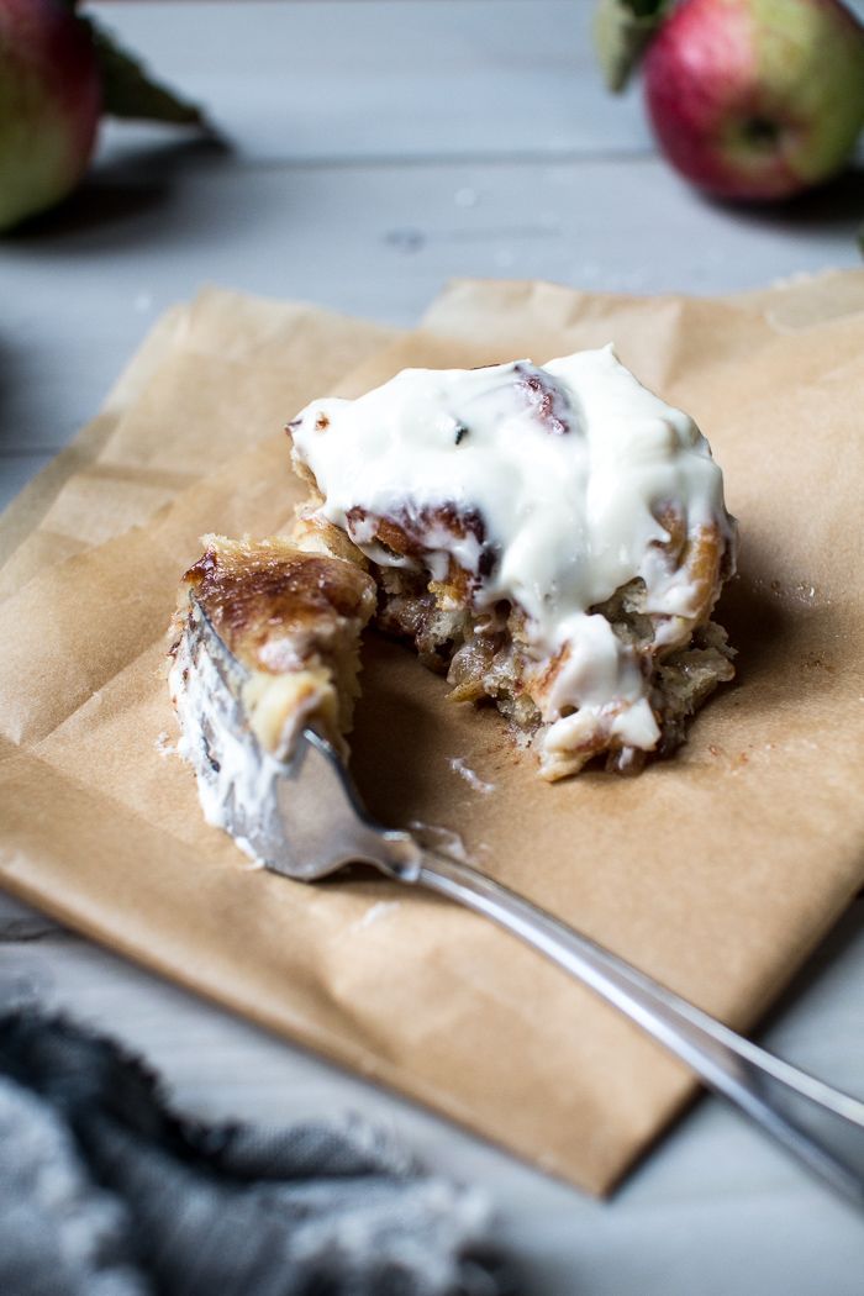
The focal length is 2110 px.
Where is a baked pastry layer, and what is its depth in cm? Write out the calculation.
Position in the image: (533, 542)
Opposite edges: (316, 402), (709, 690)
Span in the image = sqrt((709 - 316)^2 + (690 - 402)^2) = 487 px
Real span ≈ 8.7 cm
Depth = focal length * real span / span in the image = 2110 * 8.7 / 487 = 37.7 cm
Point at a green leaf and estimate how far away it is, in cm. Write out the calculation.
Position in the image: (136, 85)
Opposite edges: (73, 1), (206, 126)
Span in the image = sqrt((206 - 73)^2 + (126 - 1)^2) = 183 px
Real span ≈ 5.1 cm
Depth = focal length * real span / span in the image = 2110 * 5.1 / 183 = 58.8 cm
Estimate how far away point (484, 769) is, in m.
0.375
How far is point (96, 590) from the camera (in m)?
0.415
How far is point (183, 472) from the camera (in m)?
0.458
